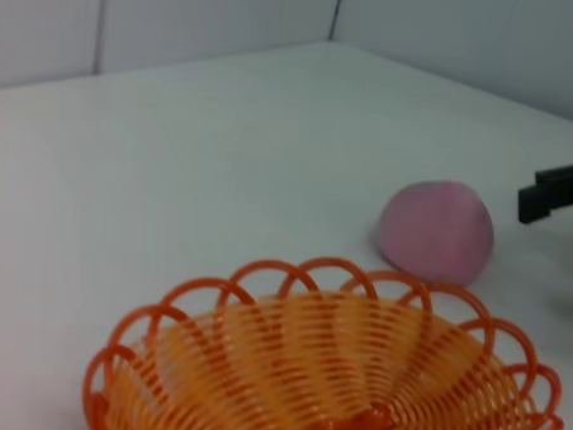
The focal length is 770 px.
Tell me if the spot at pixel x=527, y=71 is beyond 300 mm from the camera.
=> Yes.
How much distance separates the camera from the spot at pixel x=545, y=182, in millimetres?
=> It's roughly 427 mm from the lens.
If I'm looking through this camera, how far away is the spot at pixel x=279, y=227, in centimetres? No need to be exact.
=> The spot at pixel x=279, y=227 sits about 43 cm away.
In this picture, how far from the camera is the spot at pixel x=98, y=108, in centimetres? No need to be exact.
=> Estimated at 53 cm.
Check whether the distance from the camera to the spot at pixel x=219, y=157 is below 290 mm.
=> No.
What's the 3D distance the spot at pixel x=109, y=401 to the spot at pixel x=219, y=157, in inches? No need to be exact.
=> approx 11 in
